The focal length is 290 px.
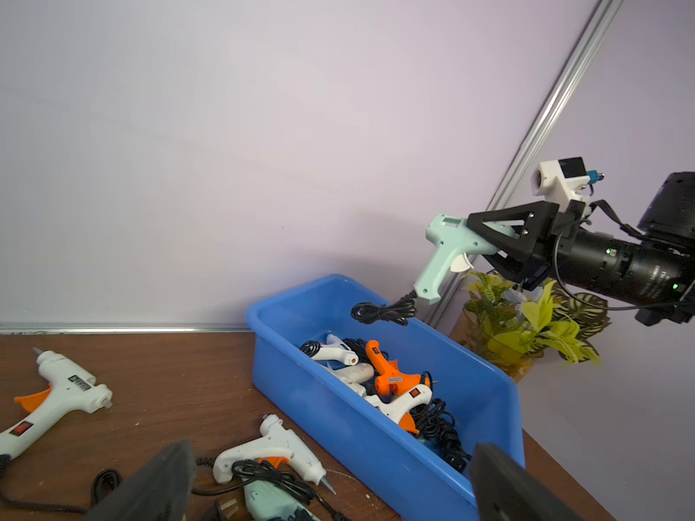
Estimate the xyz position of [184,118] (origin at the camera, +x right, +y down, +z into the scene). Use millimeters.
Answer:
(-219, -176, 387)

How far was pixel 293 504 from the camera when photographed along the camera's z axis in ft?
0.97

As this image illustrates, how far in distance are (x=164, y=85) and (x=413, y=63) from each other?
1.243 feet

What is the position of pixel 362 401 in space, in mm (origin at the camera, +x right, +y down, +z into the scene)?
(17, 154, 332)

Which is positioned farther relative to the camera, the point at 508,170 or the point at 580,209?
the point at 508,170

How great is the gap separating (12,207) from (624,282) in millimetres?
700

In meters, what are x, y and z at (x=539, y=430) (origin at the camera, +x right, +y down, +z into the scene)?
(0.410, 0.342, 0.637)

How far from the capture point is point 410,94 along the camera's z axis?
53.5 cm

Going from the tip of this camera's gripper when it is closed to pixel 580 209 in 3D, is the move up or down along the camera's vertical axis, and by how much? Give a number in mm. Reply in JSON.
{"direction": "up", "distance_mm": 104}

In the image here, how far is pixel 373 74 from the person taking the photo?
0.49 m

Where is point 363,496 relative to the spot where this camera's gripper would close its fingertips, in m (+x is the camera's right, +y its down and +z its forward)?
(0.027, 0.228, 0.270)

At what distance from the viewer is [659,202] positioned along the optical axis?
313 mm

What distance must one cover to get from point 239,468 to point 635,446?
0.67 metres

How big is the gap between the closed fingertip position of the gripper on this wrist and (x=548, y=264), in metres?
0.32

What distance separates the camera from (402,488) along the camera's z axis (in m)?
0.34

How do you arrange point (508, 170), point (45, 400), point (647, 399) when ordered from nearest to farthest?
point (45, 400)
point (647, 399)
point (508, 170)

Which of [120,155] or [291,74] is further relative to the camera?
[291,74]

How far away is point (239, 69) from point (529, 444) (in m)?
0.79

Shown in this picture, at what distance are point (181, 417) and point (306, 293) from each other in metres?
0.26

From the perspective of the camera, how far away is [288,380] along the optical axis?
0.39 metres

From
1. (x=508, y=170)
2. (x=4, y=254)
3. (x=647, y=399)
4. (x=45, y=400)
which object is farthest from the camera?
(x=508, y=170)

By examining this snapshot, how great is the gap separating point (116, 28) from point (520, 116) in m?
0.72

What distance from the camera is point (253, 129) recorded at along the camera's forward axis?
0.43m

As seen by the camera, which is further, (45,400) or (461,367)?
(461,367)

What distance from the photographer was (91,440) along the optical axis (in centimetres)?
29.6

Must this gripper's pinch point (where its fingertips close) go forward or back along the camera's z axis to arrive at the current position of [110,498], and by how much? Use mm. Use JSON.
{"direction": "back", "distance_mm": 33}

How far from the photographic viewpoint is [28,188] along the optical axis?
0.34 metres
